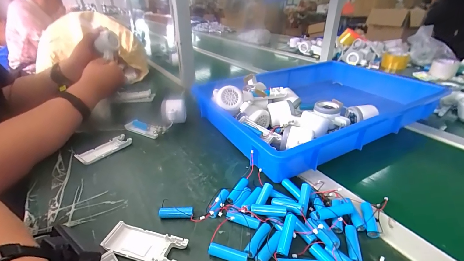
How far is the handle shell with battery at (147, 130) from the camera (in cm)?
56.4
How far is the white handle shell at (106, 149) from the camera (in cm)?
49.4
